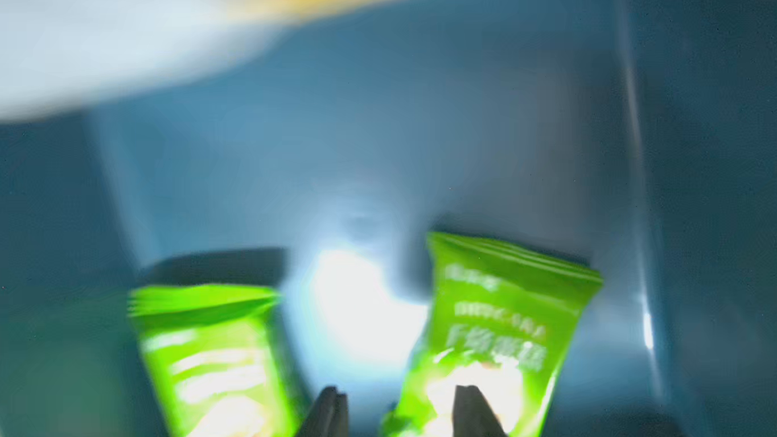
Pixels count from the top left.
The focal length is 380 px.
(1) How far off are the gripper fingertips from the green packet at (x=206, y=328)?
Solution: 0.089 m
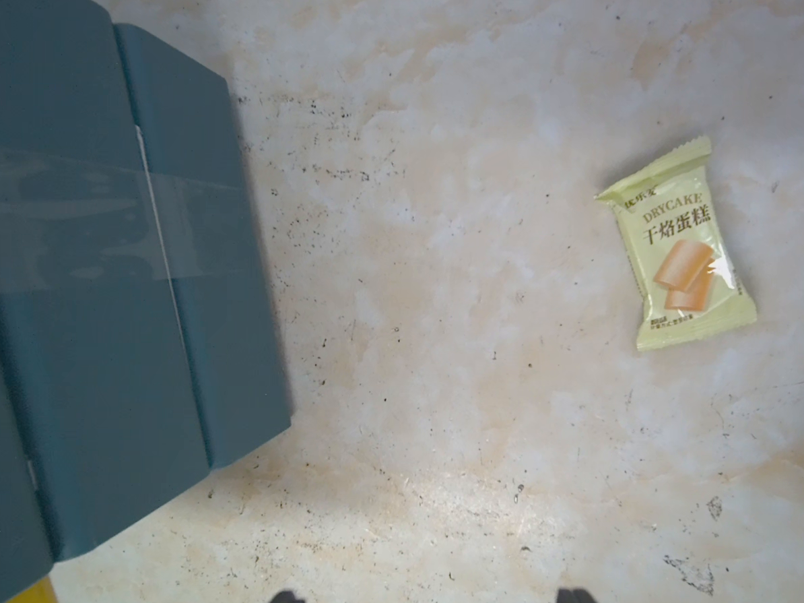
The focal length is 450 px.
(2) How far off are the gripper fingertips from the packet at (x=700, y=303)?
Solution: 0.185 m
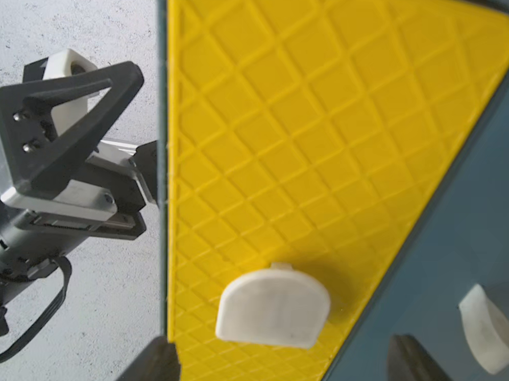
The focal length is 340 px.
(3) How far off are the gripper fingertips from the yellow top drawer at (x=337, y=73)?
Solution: 0.068 m
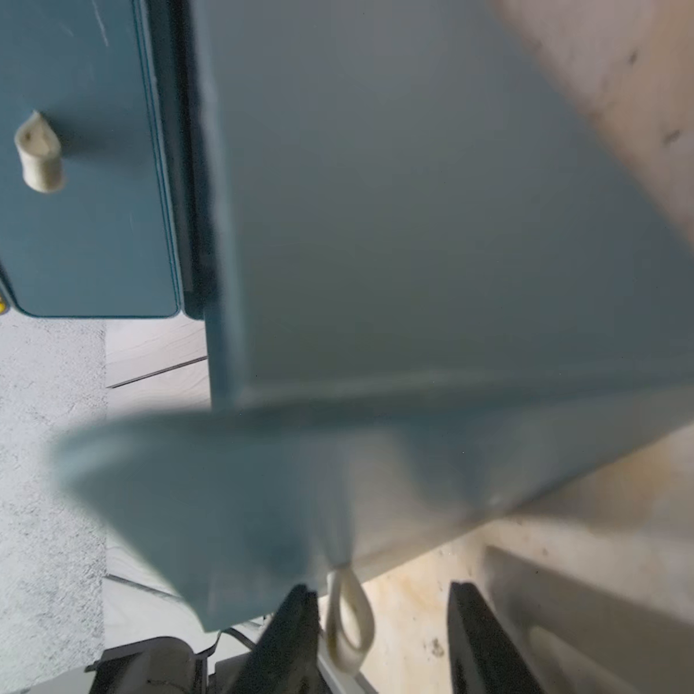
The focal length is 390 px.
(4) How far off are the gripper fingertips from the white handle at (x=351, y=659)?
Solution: 0.019 m
